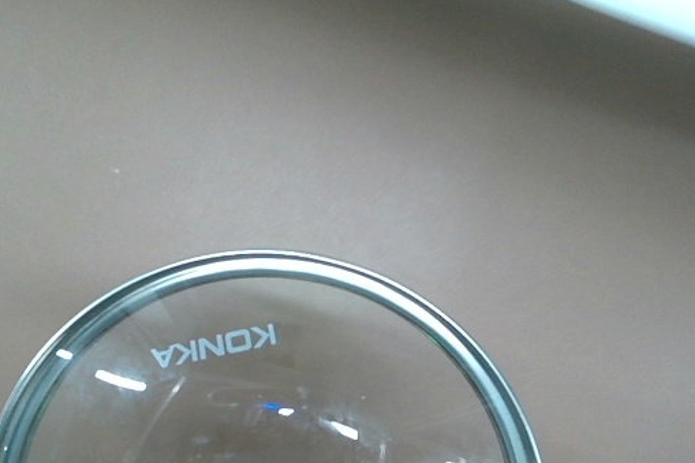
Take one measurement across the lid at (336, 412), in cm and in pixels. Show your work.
Actual span: about 15.9 cm
Opposite edges: (3, 411), (522, 414)
Apparent span = sqrt((522 - 3)^2 + (414 - 411)^2) = 519 px
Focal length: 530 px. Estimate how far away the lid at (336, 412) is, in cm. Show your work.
Distance = focal length * actual span / apparent span = 530 * 15.9 / 519 = 16.2 cm
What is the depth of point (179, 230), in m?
0.355
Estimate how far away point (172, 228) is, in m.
0.354
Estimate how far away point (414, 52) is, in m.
0.351
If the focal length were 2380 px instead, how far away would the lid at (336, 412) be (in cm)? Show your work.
Distance = focal length * actual span / apparent span = 2380 * 15.9 / 519 = 72.9 cm
